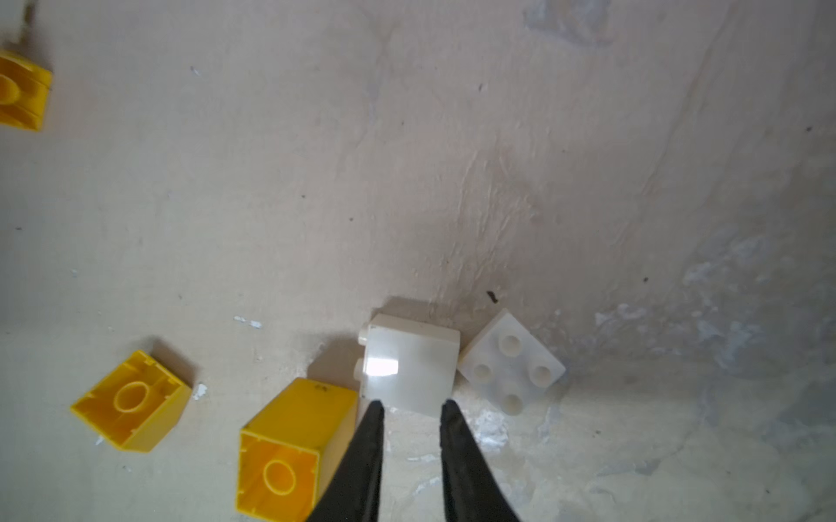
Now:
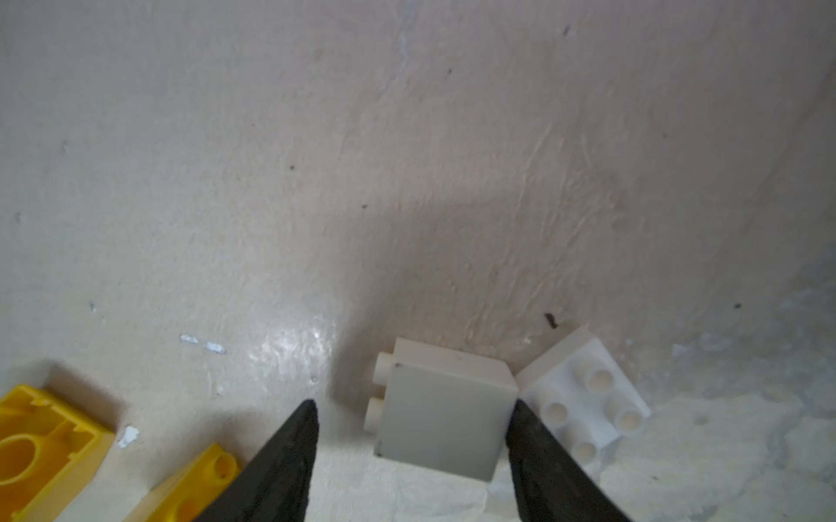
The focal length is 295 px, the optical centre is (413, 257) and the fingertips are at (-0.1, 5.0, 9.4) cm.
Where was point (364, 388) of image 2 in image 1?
[356, 350]
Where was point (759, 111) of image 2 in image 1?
[636, 127]
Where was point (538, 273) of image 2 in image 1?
[478, 260]
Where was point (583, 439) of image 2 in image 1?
[508, 392]
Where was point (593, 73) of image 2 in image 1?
[503, 113]
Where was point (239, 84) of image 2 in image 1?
[269, 145]
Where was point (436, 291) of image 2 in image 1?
[404, 277]
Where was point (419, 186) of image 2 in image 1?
[388, 203]
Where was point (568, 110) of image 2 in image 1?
[487, 140]
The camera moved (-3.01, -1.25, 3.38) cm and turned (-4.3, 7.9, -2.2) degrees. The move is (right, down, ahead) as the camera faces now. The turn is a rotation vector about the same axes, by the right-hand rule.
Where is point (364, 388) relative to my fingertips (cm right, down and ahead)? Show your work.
In image 1: (356, 350)
Lens distortion: small
Corrected for the turn = (356, 350) rotated by (4.3, -7.9, 2.2) degrees = (311, 326)
Shift in y = 326 - 388 = -62 px
Pixels from centre = 326 - 257 = 69 px
Depth = (focal length * move down - pixels from centre * move ahead) / shift = (295 * (-1.25) - 69 * 3.38) / (-62) = (-368.75 - 233.22) / (-62) = -601.97 / (-62) = 9.7 cm
Right of the camera: about -1.6 cm
Down from the camera: about 4.0 cm
From the fingertips = (right, down, depth) - fingertips = (-1.6, 4.0, 9.7) - (-0.1, 5.0, 9.4) = (-1.5, -1.0, 0.3) cm
Is that point where the fingertips would close? maybe
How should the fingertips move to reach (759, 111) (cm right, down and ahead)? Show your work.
In image 1: (636, 127)
Lens distortion: small
Corrected for the turn = (636, 127) rotated by (4.3, -7.9, 2.2) degrees = (589, 120)
Shift in x = 589 - 759 = -170 px
Pixels from centre = 589 - 413 = 176 px
Depth = (focal length * move right - pixels from centre * move ahead) / shift = (295 * (-3.01) - 176 * 3.38) / (-170) = (-887.95 - 594.88) / (-170) = -1482.83 / (-170) = 8.7 cm
Right of the camera: about 10.3 cm
Down from the camera: about -4.1 cm
From the fingertips = (right, down, depth) - fingertips = (10.3, -4.1, 8.7) - (-0.1, 5.0, 9.4) = (10.4, -9.1, -0.7) cm
Is that point where the fingertips would close? no
